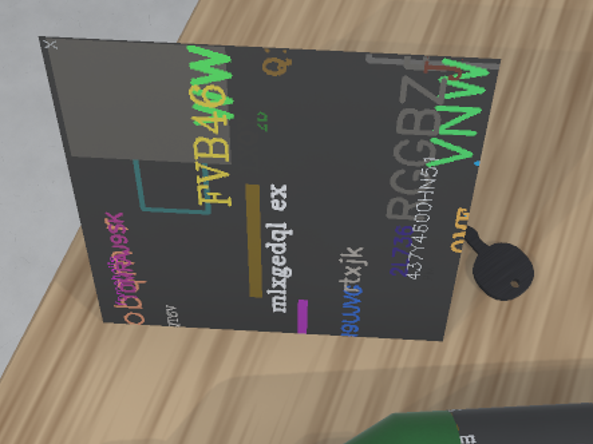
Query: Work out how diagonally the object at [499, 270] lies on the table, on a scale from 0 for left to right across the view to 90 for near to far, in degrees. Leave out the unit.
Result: 53
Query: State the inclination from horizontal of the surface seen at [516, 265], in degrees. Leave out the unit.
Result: 0
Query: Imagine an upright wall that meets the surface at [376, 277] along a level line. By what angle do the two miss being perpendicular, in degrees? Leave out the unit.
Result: 68
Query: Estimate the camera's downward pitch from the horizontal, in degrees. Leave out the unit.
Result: 66
